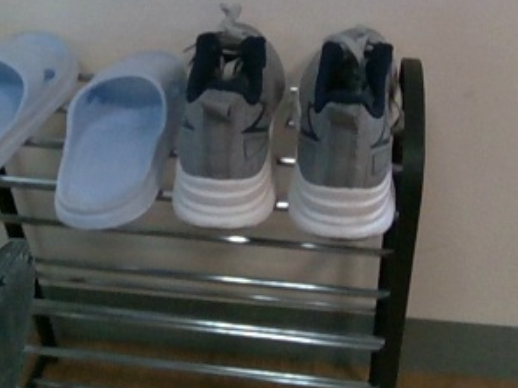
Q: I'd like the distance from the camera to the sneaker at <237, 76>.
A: 56.7 cm
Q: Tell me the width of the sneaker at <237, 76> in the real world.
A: 6.8 cm
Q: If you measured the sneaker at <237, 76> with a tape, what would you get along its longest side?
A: 18.4 cm
